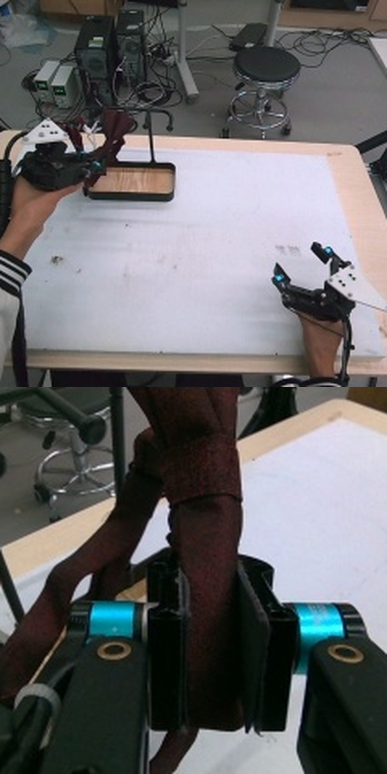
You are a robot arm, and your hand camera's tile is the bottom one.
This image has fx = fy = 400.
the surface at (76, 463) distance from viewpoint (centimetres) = 137
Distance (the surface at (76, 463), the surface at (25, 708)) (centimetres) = 143
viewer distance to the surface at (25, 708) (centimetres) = 6
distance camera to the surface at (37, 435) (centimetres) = 179
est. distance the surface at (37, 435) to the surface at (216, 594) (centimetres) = 196
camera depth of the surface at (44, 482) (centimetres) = 147
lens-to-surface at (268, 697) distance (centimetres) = 8
